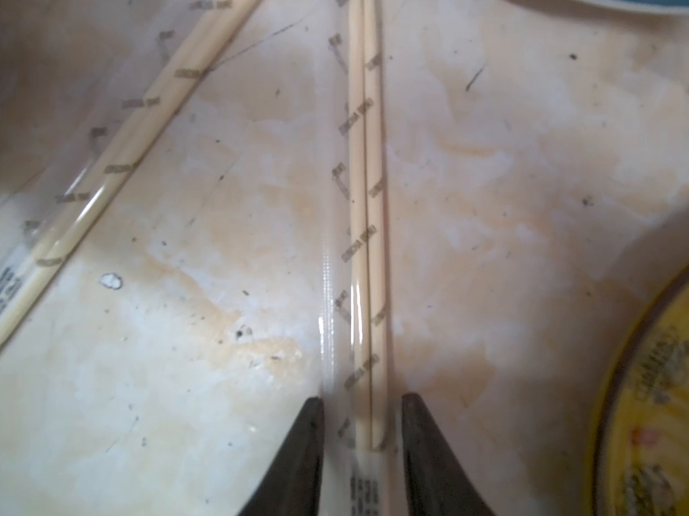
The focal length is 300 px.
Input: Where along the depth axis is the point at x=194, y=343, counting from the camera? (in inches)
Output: 4.2
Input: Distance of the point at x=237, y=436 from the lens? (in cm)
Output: 10.5
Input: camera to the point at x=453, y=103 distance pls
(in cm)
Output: 10.0
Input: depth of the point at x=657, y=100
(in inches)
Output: 3.6
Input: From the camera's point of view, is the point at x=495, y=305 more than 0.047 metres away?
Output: Yep.
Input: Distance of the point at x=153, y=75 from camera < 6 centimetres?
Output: Nope.
